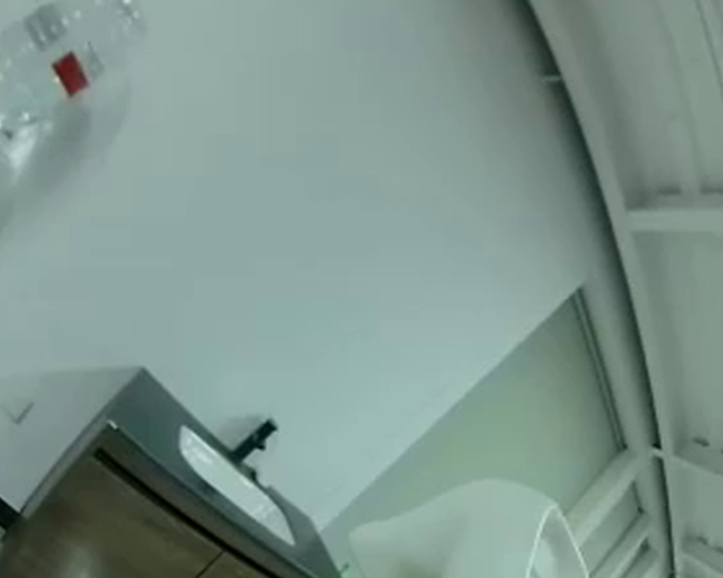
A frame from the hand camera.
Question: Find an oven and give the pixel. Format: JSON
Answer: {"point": null}

Question: Give the pixel coordinates of the vanity. Format: JSON
Answer: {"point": [127, 525]}

